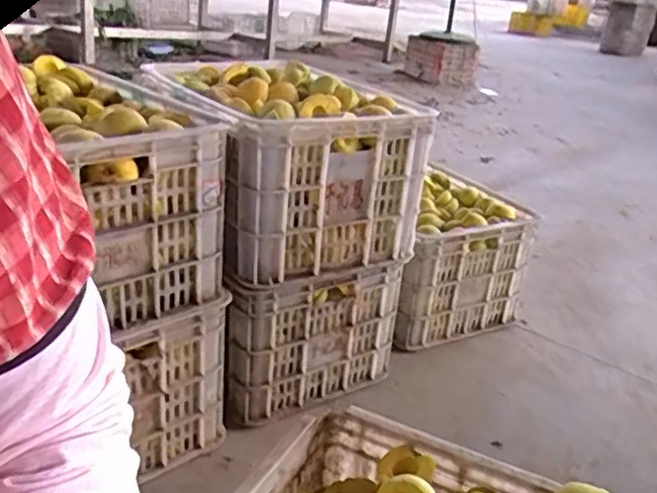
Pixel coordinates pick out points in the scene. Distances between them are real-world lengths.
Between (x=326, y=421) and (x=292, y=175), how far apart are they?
0.376 meters

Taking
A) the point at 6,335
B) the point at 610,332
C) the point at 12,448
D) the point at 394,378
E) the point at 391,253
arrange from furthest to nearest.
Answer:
the point at 610,332, the point at 394,378, the point at 391,253, the point at 12,448, the point at 6,335

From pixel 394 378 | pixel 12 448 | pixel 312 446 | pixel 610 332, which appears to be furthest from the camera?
pixel 610 332

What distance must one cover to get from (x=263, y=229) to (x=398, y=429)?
38.0 cm

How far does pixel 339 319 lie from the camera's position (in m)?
1.153

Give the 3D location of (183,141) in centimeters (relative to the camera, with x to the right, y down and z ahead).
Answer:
(-18.7, -13.6, 83.0)

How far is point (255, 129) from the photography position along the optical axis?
0.911 metres

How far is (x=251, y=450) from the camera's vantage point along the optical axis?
3.666ft

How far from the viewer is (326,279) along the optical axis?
42.34 inches

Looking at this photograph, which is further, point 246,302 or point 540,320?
point 540,320

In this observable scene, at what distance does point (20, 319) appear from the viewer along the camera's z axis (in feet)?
0.780

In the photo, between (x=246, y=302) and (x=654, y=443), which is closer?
(x=246, y=302)

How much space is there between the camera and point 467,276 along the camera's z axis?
1.385 m

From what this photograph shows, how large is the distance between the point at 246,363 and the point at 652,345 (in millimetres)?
950

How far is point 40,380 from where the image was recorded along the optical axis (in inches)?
10.43

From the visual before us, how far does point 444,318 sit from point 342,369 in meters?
0.299

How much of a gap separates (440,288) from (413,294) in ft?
0.216

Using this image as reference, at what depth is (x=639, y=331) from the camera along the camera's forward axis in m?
1.523

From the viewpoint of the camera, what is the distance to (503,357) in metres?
1.395

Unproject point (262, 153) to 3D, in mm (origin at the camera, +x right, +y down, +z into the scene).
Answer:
(-94, -132, 921)

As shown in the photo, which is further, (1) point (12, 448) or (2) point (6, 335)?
(1) point (12, 448)

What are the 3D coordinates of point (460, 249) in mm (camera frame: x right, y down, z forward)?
(276, 7, 1345)

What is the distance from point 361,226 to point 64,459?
0.821 meters
